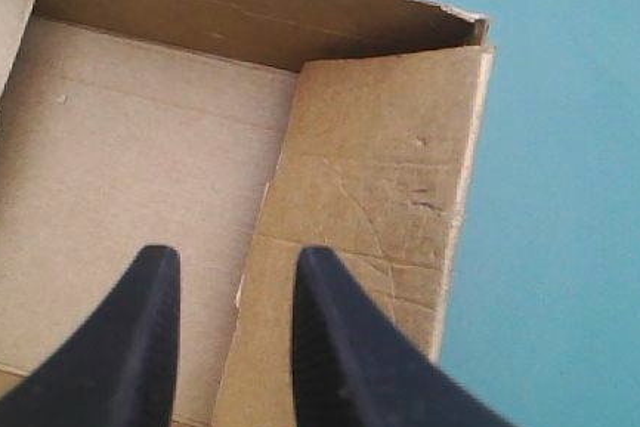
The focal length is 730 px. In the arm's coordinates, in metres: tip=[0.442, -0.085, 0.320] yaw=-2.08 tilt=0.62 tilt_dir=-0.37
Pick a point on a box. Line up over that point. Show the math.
Box: at (220, 107)
Where the gripper would land: (270, 297)
Gap right in the picture ≈ -0.027 m
Gap up in the picture ≈ 0.096 m
Picture right, in the arm's axes = (cos(yaw), sin(yaw)) = (cos(-2.08), sin(-2.08)) = (-0.487, -0.873)
Picture up, in the arm's axes = (-sin(yaw), cos(yaw)) = (0.873, -0.487)
Move = gap right * picture right + gap up * picture up = -0.027 * (-0.487, -0.873) + 0.096 * (0.873, -0.487) = (0.097, -0.023) m
Goal = tip + move = (0.442, -0.085) + (0.097, -0.023) = (0.539, -0.108) m
Length of the move = sqrt(0.097^2 + (-0.023)^2) = 0.100 m
Lined up before the move (within 0.02 m)? 0.100 >= 0.02, so no
